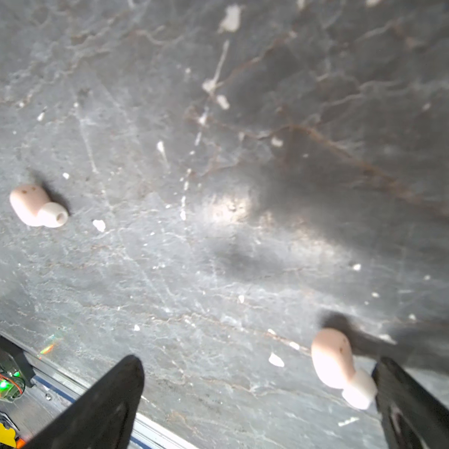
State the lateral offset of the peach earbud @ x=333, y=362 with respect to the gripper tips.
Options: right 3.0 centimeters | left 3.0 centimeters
right 3.0 centimeters
